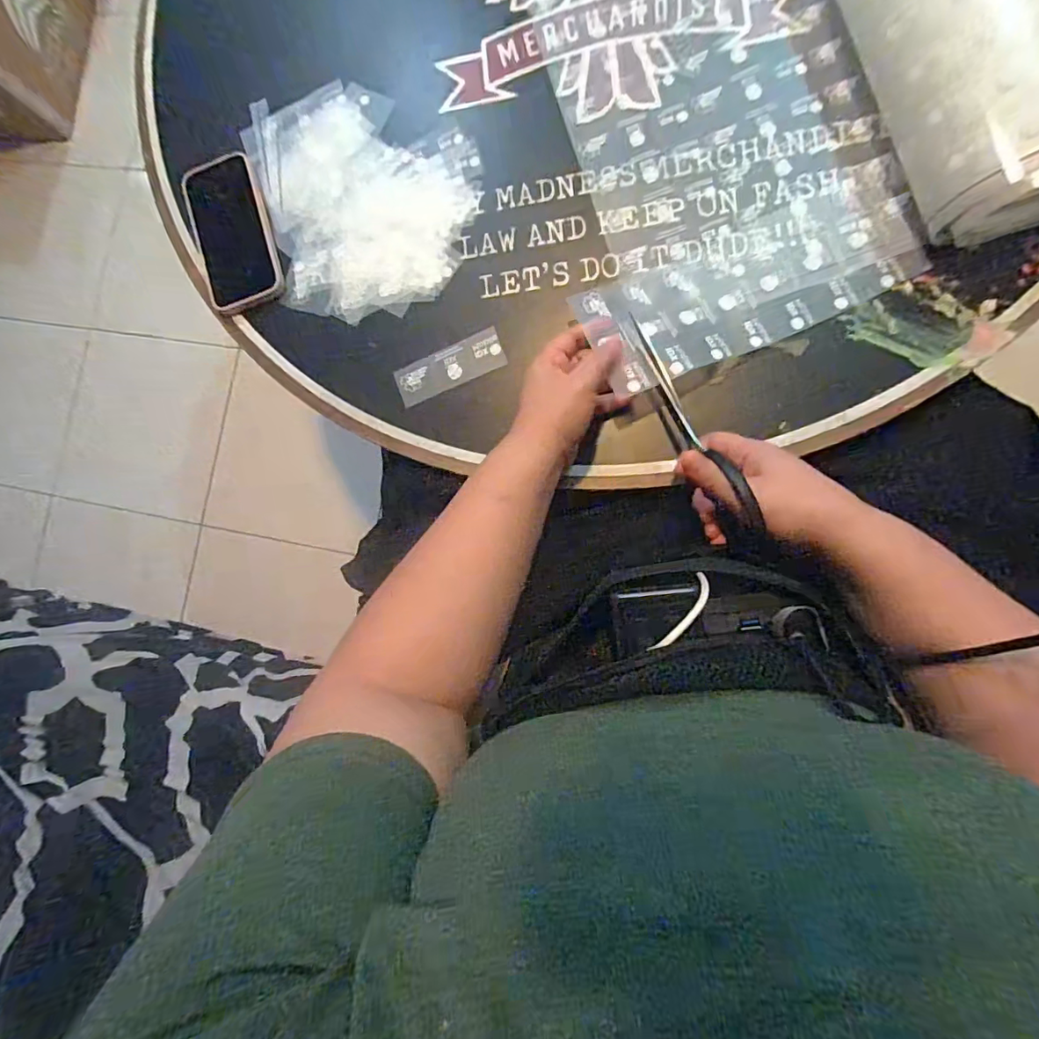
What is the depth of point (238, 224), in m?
0.49
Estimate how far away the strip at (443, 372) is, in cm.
46.7
